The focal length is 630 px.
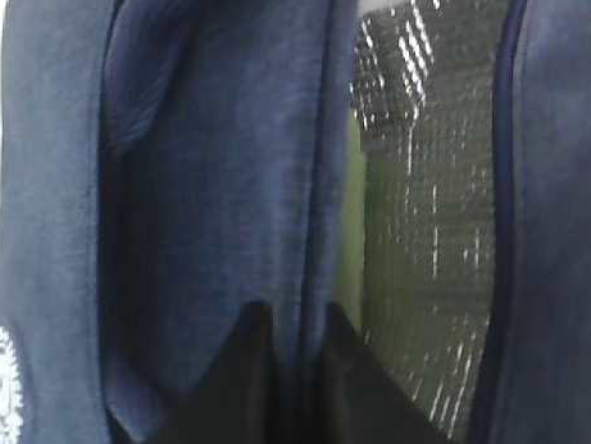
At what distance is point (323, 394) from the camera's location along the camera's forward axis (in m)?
0.086

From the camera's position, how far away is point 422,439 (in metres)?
0.074

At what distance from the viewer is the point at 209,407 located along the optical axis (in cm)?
8.2

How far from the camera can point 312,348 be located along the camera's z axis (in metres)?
0.100

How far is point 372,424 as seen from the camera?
7.8 cm

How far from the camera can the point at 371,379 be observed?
0.086 meters
